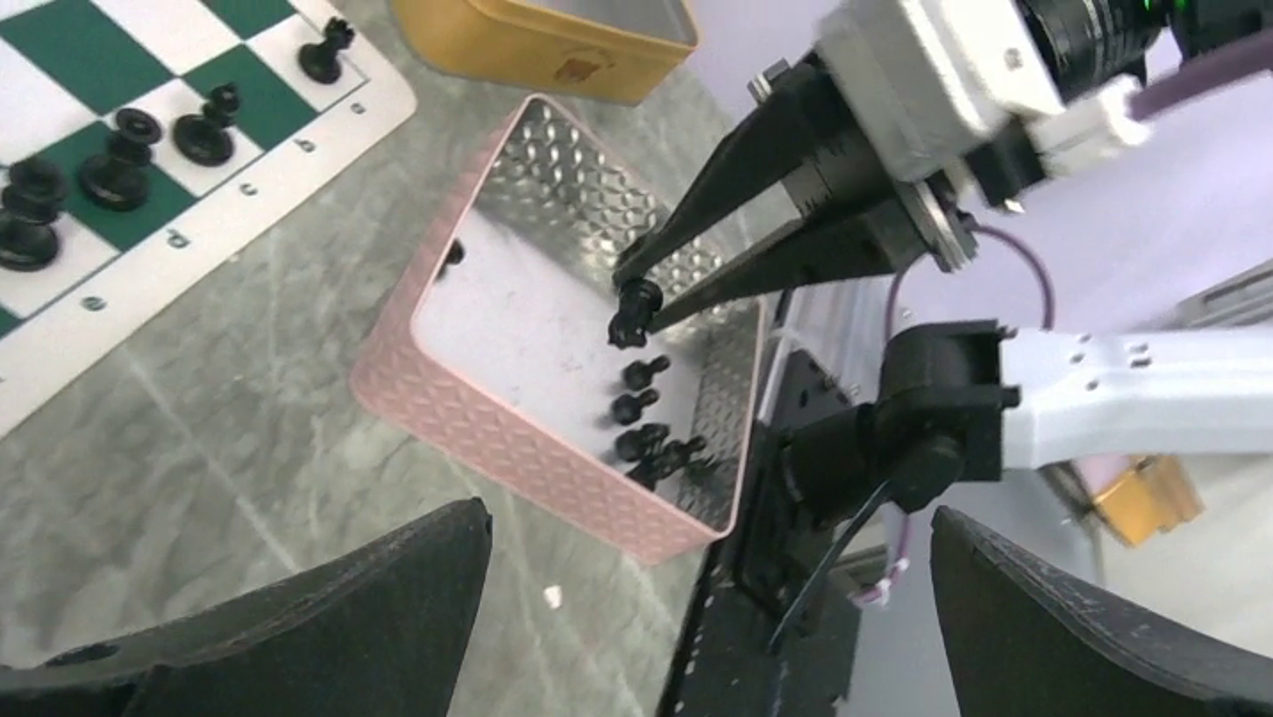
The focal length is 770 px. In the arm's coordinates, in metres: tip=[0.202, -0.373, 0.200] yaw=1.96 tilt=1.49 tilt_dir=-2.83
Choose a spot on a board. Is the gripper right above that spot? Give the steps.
Board: pixel (88, 57)
Where the gripper would land: (338, 689)
Error right in the picture ≈ -0.147 m
Error up in the picture ≈ 0.188 m
Picture right, in the arm's axes = (cos(yaw), sin(yaw)) = (cos(1.96), sin(1.96)) = (-0.379, 0.925)
Picture up, in the arm's axes = (-sin(yaw), cos(yaw)) = (-0.925, -0.379)
Move = error right × picture right + error up × picture up = -0.147 × (-0.379, 0.925) + 0.188 × (-0.925, -0.379) = (-0.118, -0.207) m
Goal = tip + move = (0.202, -0.373) + (-0.118, -0.207) = (0.084, -0.580) m
Distance to move = √((-0.118)² + (-0.207)²) = 0.238 m
Lined up (within 0.02 m)? 0.238 ≥ 0.02, so no
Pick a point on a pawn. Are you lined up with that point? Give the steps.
Pawn: pixel (114, 178)
Where the gripper would land: (338, 689)
Error right in the picture ≈ -0.122 m
Error up in the picture ≈ 0.140 m
Picture right, in the arm's axes = (cos(yaw), sin(yaw)) = (cos(1.96), sin(1.96)) = (-0.379, 0.925)
Picture up, in the arm's axes = (-sin(yaw), cos(yaw)) = (-0.925, -0.379)
Move = error right × picture right + error up × picture up = -0.122 × (-0.379, 0.925) + 0.140 × (-0.925, -0.379) = (-0.083, -0.166) m
Goal = tip + move = (0.202, -0.373) + (-0.083, -0.166) = (0.119, -0.539) m
Distance to move = √((-0.083)² + (-0.166)²) = 0.186 m
Lined up (within 0.02 m)? 0.186 ≥ 0.02, so no
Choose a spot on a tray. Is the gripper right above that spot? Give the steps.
Tray: pixel (553, 217)
Where the gripper would land: (338, 689)
Error right in the picture ≈ 0.037 m
Error up in the picture ≈ 0.254 m
Picture right, in the arm's axes = (cos(yaw), sin(yaw)) = (cos(1.96), sin(1.96)) = (-0.379, 0.925)
Picture up, in the arm's axes = (-sin(yaw), cos(yaw)) = (-0.925, -0.379)
Move = error right × picture right + error up × picture up = 0.037 × (-0.379, 0.925) + 0.254 × (-0.925, -0.379) = (-0.249, -0.062) m
Goal = tip + move = (0.202, -0.373) + (-0.249, -0.062) = (-0.047, -0.435) m
Distance to move = √((-0.249)² + (-0.062)²) = 0.257 m
Lined up (within 0.02 m)? 0.257 ≥ 0.02, so no
